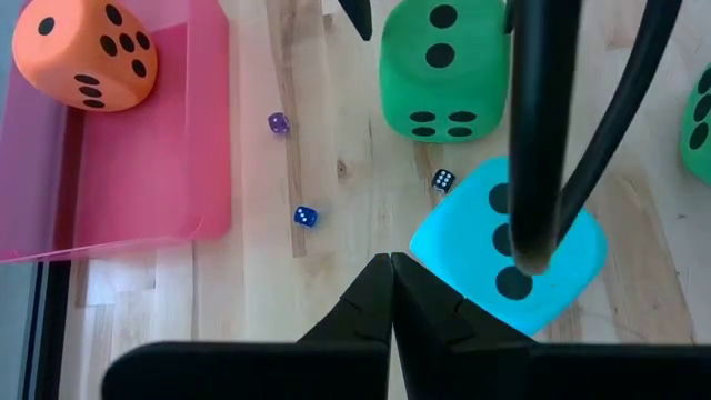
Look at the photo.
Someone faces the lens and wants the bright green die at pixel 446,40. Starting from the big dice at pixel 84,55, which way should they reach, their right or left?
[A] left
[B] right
A
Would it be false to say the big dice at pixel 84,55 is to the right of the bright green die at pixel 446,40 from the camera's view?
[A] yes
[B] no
A
